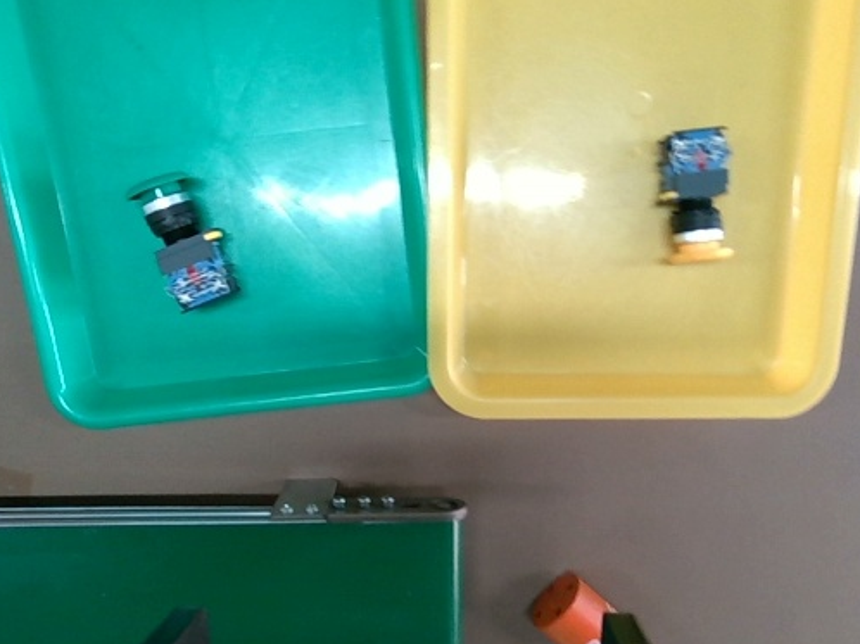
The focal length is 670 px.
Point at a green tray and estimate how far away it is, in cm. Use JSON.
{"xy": [107, 109], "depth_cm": 40.4}
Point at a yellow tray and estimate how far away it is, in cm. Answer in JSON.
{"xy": [589, 315], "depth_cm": 44.2}
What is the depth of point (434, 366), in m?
0.417
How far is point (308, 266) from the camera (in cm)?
42.8
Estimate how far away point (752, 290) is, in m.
0.443
